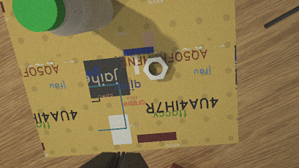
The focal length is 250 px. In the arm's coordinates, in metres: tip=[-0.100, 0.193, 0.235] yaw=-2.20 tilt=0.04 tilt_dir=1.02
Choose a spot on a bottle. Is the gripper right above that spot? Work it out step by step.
Bottle: pixel (61, 8)
Going straight down, the gripper lands at: (159, 60)
Offset right in the image ≈ -0.060 m
Offset up in the image ≈ 0.052 m
Image right, in the arm's axes = (cos(yaw), sin(yaw)) = (cos(-2.20), sin(-2.20)) = (-0.589, -0.808)
Image up, in the arm's axes = (-sin(yaw), cos(yaw)) = (0.808, -0.589)
Move = offset right · image right + offset up · image up = -0.060 · (-0.589, -0.808) + 0.052 · (0.808, -0.589) = (0.077, 0.018) m
Target = tip + move = (-0.100, 0.193) + (0.077, 0.018) = (-0.023, 0.211) m
Length of the move = √(0.077² + 0.018²) = 0.079 m
Lined up (within 0.02 m)? 0.079 ≥ 0.02, so no
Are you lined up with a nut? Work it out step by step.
Nut: pixel (152, 73)
Going straight down, the gripper lands at: (159, 60)
Offset right in the image ≈ -0.008 m
Offset up in the image ≈ -0.018 m
Image right, in the arm's axes = (cos(yaw), sin(yaw)) = (cos(-2.20), sin(-2.20)) = (-0.589, -0.808)
Image up, in the arm's axes = (-sin(yaw), cos(yaw)) = (0.808, -0.589)
Move = offset right · image right + offset up · image up = -0.008 · (-0.589, -0.808) + (-0.018) · (0.808, -0.589) = (-0.010, 0.017) m
Target = tip + move = (-0.100, 0.193) + (-0.010, 0.017) = (-0.110, 0.210) m
Length of the move = √((-0.010)² + 0.017²) = 0.01972 m
Lined up (within 0.02 m)? 0.01972 < 0.02, so yes
